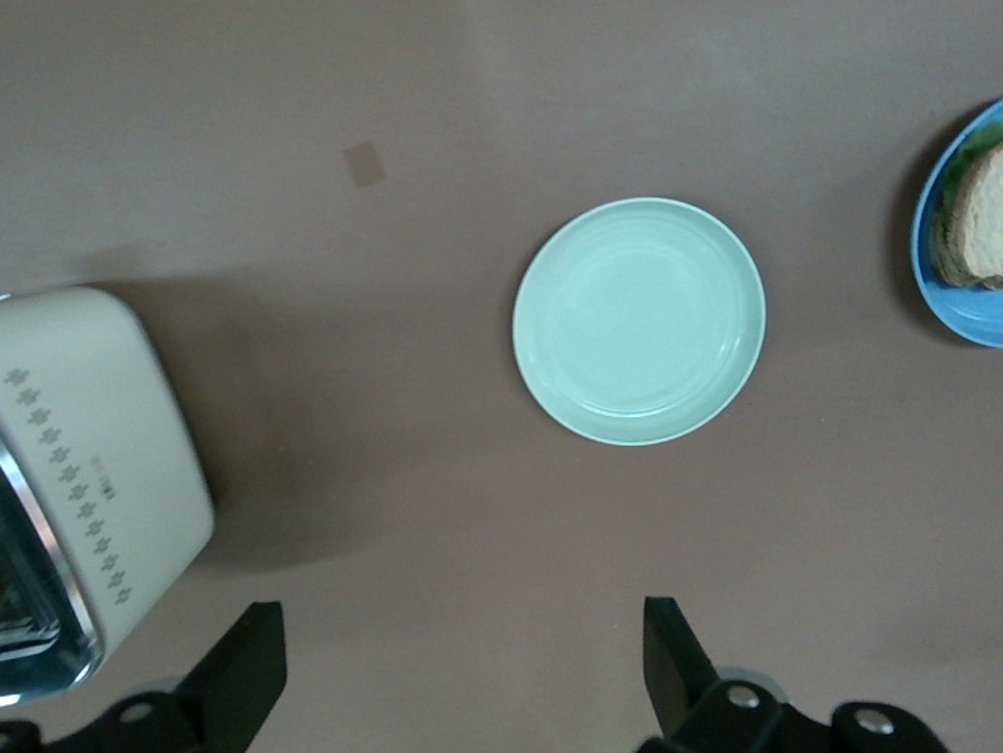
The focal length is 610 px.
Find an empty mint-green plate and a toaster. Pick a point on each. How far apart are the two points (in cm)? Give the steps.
Empty mint-green plate: pixel (640, 320), depth ≈ 49.7 cm
Toaster: pixel (94, 471), depth ≈ 39.9 cm
Gap in the image plane ≈ 39.7 cm
Depth gap = 49.7 - 39.9 = 9.8 cm
Distance = √(gap in the image plane² + depth gap²) = √(39.7² + 9.8²) = 40.9 cm
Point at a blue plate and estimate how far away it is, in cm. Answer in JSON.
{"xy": [959, 306], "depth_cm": 49.2}
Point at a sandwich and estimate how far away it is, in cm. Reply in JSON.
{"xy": [975, 220], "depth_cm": 42.6}
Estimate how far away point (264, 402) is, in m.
0.522
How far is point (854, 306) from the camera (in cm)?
50.0
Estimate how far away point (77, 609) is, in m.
0.374
